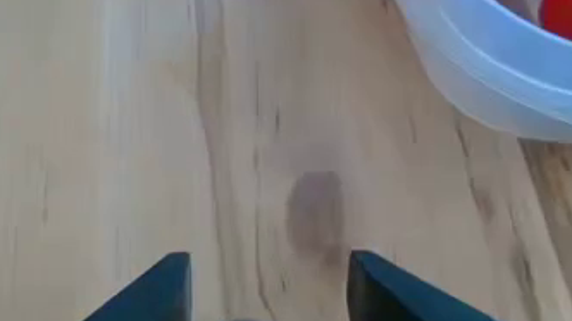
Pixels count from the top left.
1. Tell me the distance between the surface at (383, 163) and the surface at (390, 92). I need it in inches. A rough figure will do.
1 in
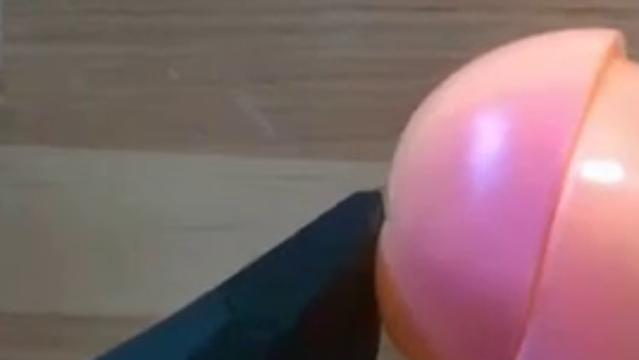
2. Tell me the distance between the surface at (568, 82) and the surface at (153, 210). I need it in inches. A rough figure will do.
3 in
